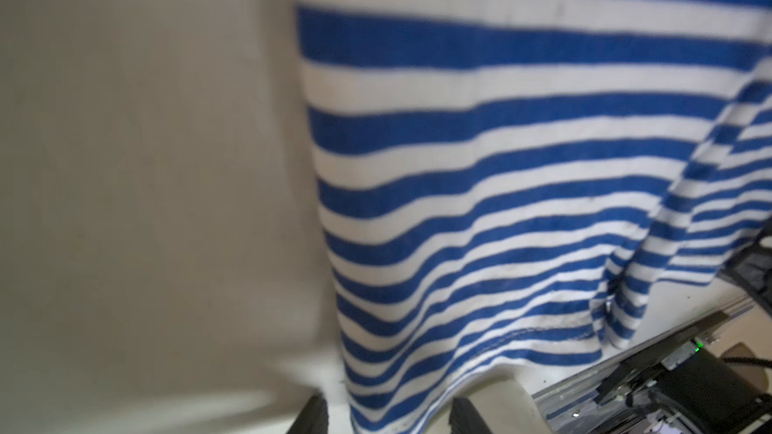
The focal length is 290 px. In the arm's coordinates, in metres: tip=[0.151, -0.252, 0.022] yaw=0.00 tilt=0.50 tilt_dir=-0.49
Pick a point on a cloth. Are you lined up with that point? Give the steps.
Cloth: at (561, 142)
Where the gripper would land: (390, 412)
Offset right in the picture ~ 0.036 m
Offset up in the picture ~ 0.078 m
Picture right, in the arm's axes = (cos(yaw), sin(yaw)) = (cos(0.00), sin(0.00)) = (1.000, 0.000)
Picture up, in the arm's axes = (-sin(yaw), cos(yaw)) = (0.000, 1.000)
Move = offset right * picture right + offset up * picture up = 0.036 * (1.000, 0.000) + 0.078 * (0.000, 1.000) = (0.036, 0.078) m
Target = tip + move = (0.151, -0.252) + (0.036, 0.078) = (0.187, -0.174) m
Length of the move = sqrt(0.036**2 + 0.078**2) = 0.086 m
Lined up (within 0.02 m)? 0.086 >= 0.02, so no
